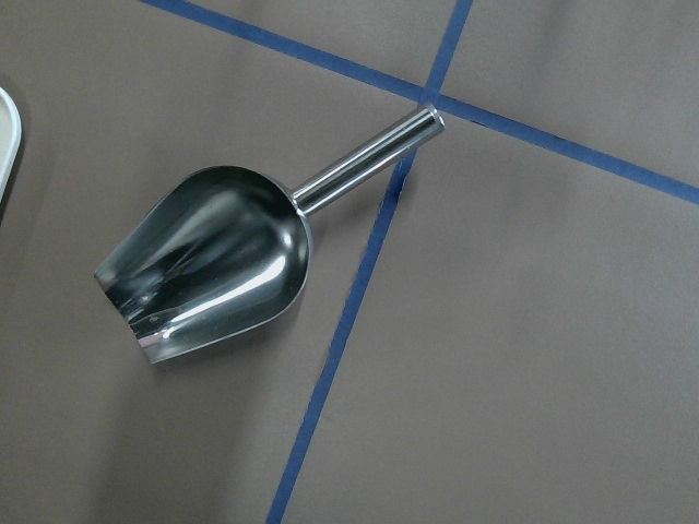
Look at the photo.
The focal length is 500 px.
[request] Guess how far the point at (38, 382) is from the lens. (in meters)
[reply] Approximately 0.341 meters
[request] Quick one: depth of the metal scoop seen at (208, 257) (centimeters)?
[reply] Approximately 30.8 centimeters
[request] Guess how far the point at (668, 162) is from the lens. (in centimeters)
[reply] Approximately 33.1 centimeters
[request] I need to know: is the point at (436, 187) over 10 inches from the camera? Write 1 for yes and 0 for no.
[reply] 1
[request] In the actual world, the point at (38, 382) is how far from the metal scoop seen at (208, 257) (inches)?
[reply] Approximately 6.1 inches
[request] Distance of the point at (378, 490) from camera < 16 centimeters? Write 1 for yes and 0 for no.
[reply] 0
